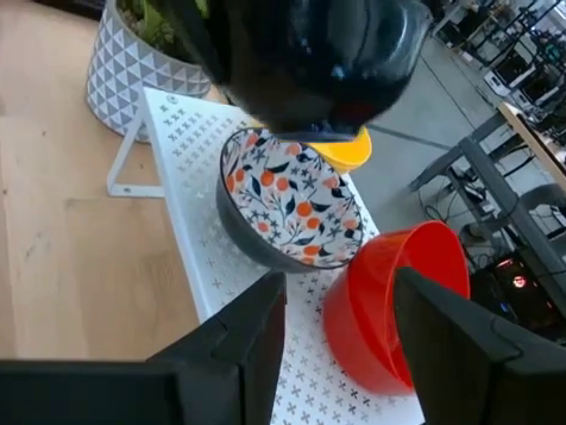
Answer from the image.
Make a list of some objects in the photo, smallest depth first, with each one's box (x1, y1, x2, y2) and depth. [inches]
red cup: [323, 221, 470, 395], 9.7 in
floral patterned bowl: [216, 129, 363, 273], 12.6 in
yellow cup: [308, 127, 372, 174], 14.6 in
patterned plant pot: [87, 0, 210, 136], 15.4 in

